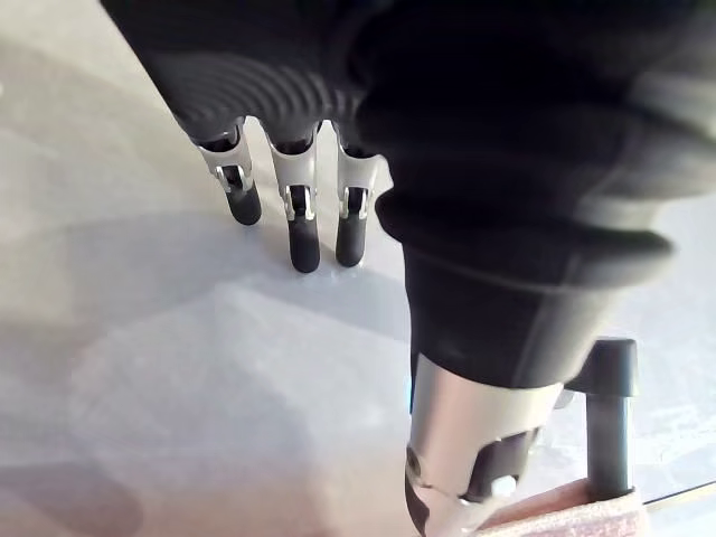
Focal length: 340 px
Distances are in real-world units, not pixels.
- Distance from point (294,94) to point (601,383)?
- Looks like 115 millimeters.
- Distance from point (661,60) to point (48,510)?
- Looks like 170 millimeters.
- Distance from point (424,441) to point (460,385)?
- Looks like 20 millimeters.
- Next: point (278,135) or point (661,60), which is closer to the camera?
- Point (661,60), it seems.
